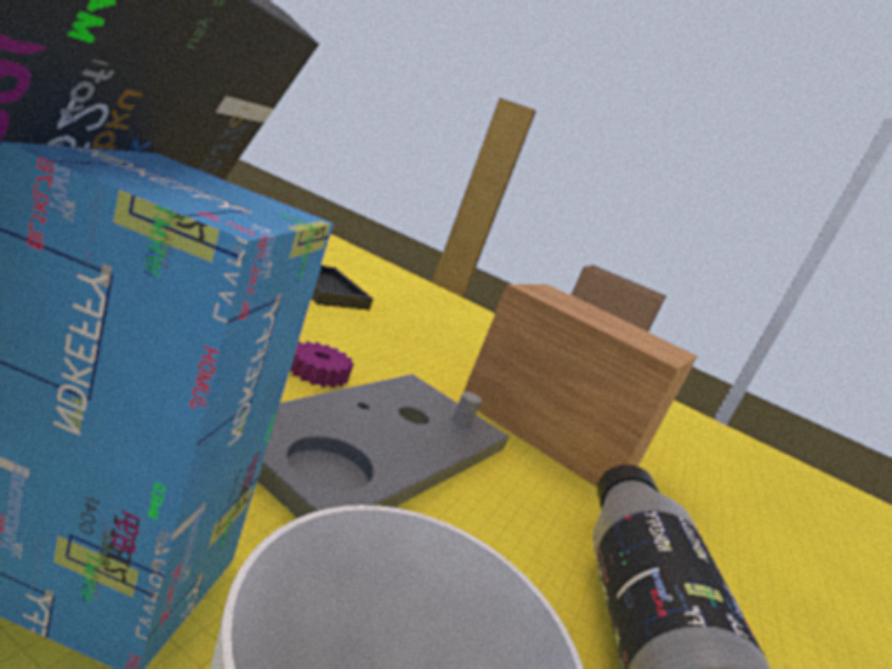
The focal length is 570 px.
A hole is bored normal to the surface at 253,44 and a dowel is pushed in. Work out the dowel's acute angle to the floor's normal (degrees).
68 degrees

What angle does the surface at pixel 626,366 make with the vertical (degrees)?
0 degrees

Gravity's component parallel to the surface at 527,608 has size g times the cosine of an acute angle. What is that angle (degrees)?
2 degrees

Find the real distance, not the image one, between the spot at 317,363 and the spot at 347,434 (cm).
7.0 centimeters

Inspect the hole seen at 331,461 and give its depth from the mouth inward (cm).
0.8 centimeters

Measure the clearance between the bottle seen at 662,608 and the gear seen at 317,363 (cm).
15.3 centimeters

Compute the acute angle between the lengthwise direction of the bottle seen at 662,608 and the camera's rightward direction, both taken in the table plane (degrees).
84 degrees

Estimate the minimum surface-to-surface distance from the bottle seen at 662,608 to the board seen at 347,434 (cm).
5.9 centimeters

